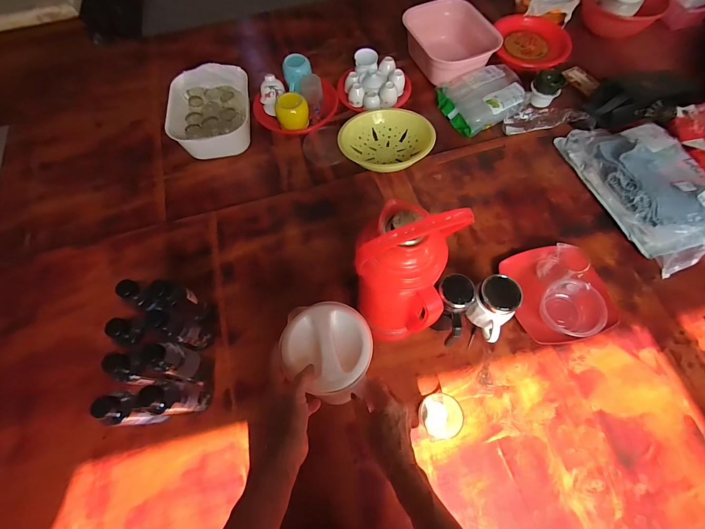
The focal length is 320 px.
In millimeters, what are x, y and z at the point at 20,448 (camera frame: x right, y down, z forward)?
(-641, 355, 621)

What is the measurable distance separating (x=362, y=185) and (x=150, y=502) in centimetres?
79.2

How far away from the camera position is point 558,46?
1.033 meters

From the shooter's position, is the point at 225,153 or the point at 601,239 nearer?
the point at 601,239

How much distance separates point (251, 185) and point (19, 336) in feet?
2.012

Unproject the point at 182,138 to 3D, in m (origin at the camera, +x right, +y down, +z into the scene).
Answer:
(-0.466, -0.345, 0.880)

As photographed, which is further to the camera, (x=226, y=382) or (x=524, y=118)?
(x=524, y=118)

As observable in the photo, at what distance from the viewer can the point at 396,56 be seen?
1128mm

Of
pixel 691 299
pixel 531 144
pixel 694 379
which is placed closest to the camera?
pixel 694 379

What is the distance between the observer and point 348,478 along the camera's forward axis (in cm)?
58.3

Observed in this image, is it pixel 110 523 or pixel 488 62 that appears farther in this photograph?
pixel 488 62

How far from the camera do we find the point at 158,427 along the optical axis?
0.626 m

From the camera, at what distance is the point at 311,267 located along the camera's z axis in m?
0.744

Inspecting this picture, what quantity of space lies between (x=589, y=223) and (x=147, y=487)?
1084 mm

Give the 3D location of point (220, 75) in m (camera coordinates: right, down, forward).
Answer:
(-0.388, -0.557, 0.945)

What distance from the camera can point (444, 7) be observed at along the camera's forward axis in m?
1.012

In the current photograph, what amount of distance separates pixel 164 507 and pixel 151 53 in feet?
4.423

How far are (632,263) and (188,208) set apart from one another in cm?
108.7

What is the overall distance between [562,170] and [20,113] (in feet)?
5.404

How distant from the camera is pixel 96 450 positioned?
1.971 ft

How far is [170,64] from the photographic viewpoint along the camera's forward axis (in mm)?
1094

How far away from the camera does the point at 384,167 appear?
2.862 ft

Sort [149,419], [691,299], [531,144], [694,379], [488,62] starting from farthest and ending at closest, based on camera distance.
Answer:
[488,62] > [531,144] > [691,299] > [694,379] > [149,419]
